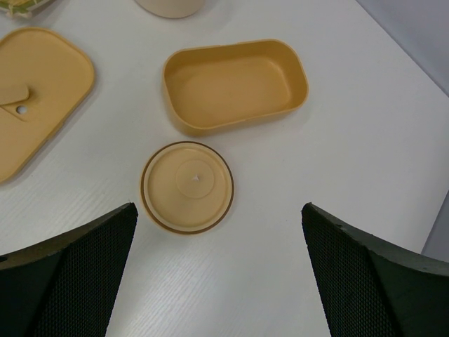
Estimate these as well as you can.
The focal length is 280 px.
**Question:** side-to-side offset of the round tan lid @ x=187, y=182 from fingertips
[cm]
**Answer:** left by 4.0 cm

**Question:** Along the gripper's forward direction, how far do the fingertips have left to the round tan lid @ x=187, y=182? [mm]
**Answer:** 119 mm

